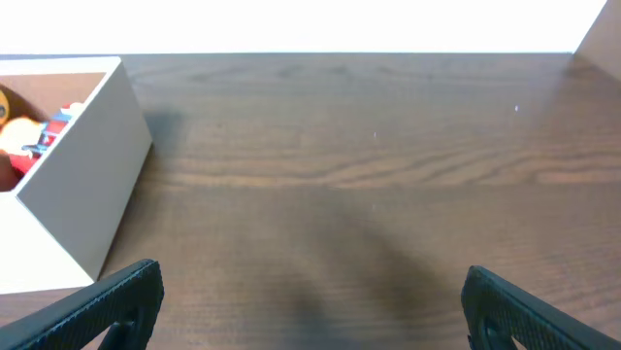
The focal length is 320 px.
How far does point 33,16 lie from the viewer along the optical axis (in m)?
0.516

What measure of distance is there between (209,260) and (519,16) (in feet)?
2.077

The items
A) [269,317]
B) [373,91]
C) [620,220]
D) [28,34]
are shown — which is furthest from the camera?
[28,34]

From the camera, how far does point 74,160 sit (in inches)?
8.74

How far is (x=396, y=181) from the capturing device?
0.330 metres

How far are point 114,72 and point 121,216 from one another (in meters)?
0.132

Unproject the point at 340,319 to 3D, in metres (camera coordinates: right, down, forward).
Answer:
(0.023, 0.105, 0.226)

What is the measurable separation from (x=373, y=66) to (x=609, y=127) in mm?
331

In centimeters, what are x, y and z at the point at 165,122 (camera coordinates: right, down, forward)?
(-18.3, -6.5, 40.4)

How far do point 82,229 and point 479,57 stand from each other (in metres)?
0.632

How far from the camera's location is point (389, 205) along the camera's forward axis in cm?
30.5

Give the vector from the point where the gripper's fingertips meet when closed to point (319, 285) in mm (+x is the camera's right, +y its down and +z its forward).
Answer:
(10, 52, 150)

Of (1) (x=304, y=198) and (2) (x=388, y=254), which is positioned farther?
(1) (x=304, y=198)

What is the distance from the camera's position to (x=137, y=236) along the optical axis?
0.276 metres

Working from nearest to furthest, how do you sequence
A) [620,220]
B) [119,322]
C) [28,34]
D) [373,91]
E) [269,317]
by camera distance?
[119,322] → [269,317] → [620,220] → [373,91] → [28,34]

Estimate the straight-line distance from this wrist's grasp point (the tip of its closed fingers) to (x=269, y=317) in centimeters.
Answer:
15.1

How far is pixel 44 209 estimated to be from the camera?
19.1 centimetres

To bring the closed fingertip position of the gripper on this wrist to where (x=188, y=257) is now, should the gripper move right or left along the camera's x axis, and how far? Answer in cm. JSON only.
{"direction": "left", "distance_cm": 9.9}

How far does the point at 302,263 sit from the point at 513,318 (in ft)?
0.652

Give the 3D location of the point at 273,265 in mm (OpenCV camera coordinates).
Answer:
(-28, 75, 257)

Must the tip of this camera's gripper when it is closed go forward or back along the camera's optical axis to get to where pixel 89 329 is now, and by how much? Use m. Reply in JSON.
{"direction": "back", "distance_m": 0.026}

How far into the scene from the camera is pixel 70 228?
215 millimetres

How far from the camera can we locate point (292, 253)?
26.5 centimetres

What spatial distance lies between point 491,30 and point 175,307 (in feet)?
2.113

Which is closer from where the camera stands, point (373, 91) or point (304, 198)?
point (304, 198)

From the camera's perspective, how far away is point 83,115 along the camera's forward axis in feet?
0.776
